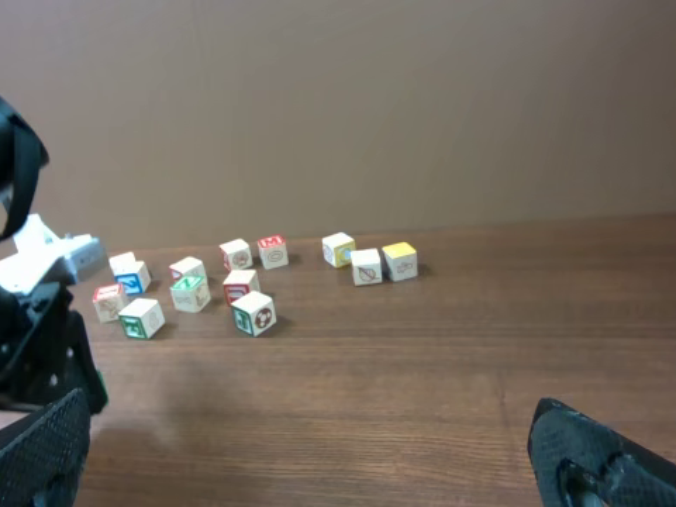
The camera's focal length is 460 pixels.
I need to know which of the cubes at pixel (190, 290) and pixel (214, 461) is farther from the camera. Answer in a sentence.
Checking the cubes at pixel (190, 290) against pixel (214, 461), the farther from the camera turns out to be the cubes at pixel (190, 290).
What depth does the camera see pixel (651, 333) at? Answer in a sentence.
Pixel (651, 333) lies at roughly 15.4 inches from the camera.
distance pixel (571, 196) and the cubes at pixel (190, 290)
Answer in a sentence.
The vector from pixel (571, 196) to the cubes at pixel (190, 290) has a length of 19.0 inches.
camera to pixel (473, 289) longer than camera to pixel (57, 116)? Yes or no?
no
